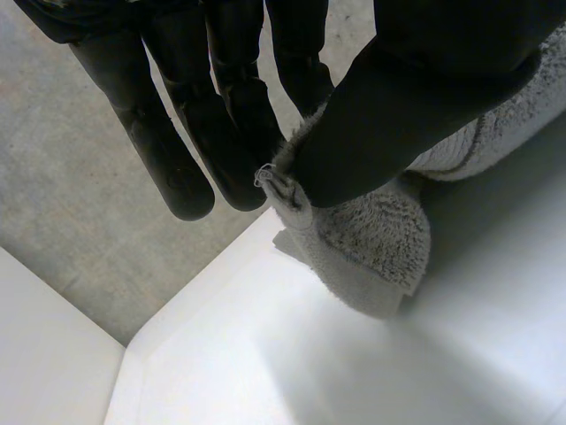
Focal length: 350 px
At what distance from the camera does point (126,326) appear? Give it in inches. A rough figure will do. Maybe 24in.
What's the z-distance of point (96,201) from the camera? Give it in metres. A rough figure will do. It's about 0.57m away.
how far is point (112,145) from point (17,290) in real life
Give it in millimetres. ~254mm
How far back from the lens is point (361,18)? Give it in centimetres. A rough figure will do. Close to 66cm.
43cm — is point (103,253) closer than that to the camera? no
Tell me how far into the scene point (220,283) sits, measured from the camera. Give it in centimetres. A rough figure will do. Depth: 50cm.
